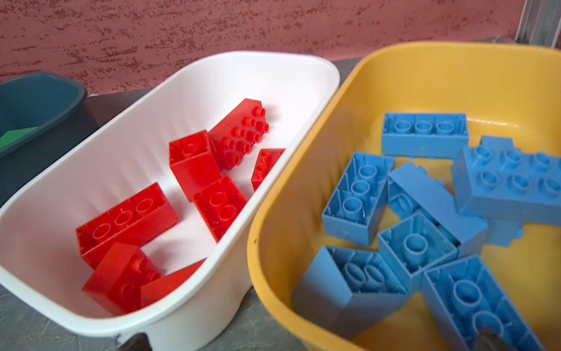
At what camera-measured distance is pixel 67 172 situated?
0.248m

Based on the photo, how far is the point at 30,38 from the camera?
18.63 inches

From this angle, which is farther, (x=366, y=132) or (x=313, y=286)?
(x=366, y=132)

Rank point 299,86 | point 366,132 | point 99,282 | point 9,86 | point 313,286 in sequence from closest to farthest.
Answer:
point 313,286
point 99,282
point 366,132
point 299,86
point 9,86

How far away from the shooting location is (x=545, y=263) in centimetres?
17.9

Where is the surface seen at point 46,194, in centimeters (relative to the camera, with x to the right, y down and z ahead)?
(-15.9, 1.2, 23.7)

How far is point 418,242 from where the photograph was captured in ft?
0.585

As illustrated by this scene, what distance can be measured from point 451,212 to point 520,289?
0.055m

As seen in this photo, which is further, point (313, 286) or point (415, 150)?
point (415, 150)

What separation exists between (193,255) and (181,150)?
8.0cm

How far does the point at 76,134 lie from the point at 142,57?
201mm

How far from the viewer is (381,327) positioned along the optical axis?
0.176m

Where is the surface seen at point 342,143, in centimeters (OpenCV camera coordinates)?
(4.7, -2.2, 23.9)

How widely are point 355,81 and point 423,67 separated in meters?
0.070

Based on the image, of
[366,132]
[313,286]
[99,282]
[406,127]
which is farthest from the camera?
[366,132]

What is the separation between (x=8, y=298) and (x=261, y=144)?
0.220 meters

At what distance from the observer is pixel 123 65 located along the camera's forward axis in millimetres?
488

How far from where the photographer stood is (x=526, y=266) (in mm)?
181

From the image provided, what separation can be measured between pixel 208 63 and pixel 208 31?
140mm

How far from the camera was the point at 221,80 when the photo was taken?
1.101 ft

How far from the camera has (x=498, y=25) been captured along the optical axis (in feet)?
1.334

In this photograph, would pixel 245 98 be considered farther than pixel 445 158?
Yes

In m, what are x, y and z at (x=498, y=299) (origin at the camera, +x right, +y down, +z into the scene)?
(0.106, 0.056, 0.151)
